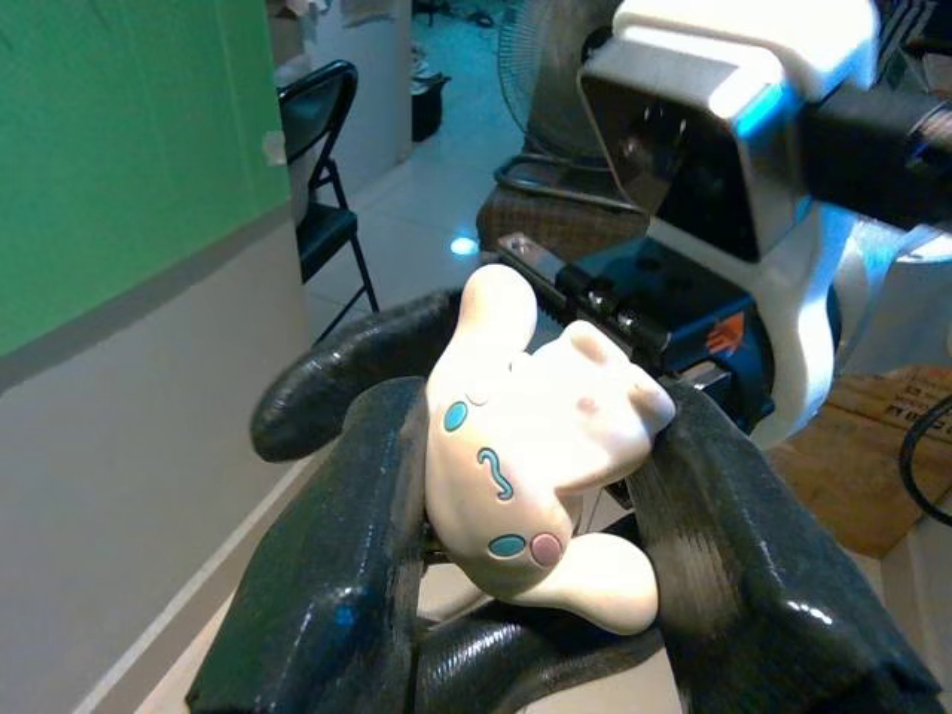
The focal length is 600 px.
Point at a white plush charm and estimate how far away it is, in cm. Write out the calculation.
Location: (551, 424)
Endpoints: (428, 437), (646, 457)
Size in pixels = √((646 - 428)² + (457 - 437)²) = 219 px
Physical size ≈ 3.1 cm
Depth = focal length · physical size / size in pixels = 600 · 3.1 / 219 = 8.5 cm
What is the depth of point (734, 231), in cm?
12.1
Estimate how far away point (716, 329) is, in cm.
13.6
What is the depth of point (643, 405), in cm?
8.4
